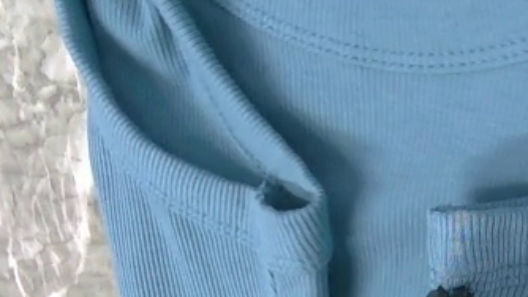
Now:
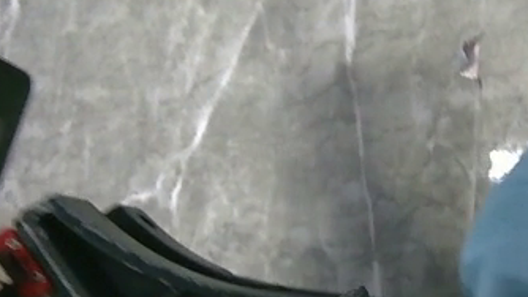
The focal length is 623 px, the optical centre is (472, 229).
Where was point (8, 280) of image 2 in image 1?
out of view
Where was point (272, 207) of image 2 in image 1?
out of view
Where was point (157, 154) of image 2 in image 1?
out of view
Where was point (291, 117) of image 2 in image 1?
out of view
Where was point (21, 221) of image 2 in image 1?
moved
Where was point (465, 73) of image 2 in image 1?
out of view
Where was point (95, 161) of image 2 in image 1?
out of view
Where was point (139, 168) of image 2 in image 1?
out of view
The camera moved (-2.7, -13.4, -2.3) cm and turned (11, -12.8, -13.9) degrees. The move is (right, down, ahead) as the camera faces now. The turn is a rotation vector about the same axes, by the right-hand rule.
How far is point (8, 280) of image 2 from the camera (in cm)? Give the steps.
In image 1: out of view, so can't triangulate
Depth ≈ 15.1 cm
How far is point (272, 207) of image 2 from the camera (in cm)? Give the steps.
In image 1: out of view, so can't triangulate
Depth ≈ 27.4 cm
